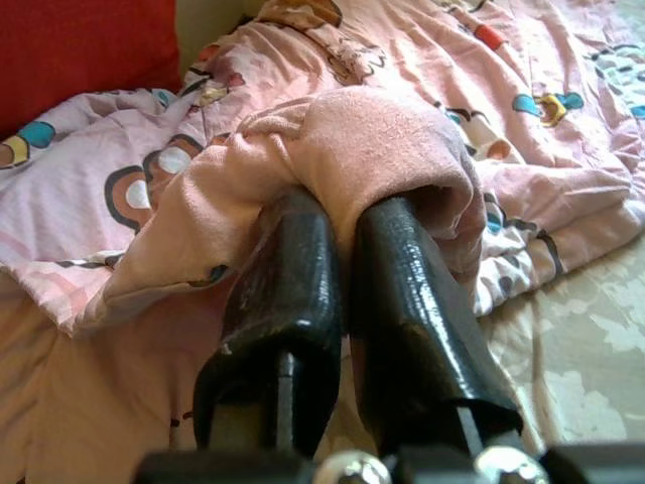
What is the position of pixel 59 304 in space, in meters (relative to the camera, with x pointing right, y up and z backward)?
(-0.193, -0.050, -0.299)

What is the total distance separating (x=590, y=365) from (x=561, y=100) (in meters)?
0.419

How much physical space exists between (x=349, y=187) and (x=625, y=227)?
53.3 centimetres

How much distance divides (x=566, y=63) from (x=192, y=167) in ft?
2.528

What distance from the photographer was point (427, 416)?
0.066 meters

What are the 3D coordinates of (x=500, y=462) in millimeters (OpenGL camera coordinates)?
(26, -32, -56)

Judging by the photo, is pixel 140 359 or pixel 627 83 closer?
pixel 140 359

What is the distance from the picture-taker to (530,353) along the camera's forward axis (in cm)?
37.5

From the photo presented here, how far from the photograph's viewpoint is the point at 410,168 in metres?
0.074

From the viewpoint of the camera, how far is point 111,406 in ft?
0.973

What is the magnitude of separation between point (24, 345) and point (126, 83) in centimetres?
45.3

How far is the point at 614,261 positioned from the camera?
44.9cm

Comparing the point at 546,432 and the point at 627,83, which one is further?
the point at 627,83

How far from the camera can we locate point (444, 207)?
0.089 metres

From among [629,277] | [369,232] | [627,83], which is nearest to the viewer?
[369,232]

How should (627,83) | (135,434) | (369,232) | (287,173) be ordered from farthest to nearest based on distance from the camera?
(627,83), (135,434), (287,173), (369,232)

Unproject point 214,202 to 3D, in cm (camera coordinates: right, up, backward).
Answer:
(-2.7, 0.9, -10.4)

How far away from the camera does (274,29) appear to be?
2.383 ft

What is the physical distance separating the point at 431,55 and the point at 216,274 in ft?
2.270

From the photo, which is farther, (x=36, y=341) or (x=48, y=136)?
(x=48, y=136)

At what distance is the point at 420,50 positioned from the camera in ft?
2.260

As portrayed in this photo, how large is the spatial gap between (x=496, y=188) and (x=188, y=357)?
1.191 ft

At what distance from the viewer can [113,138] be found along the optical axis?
50.9cm
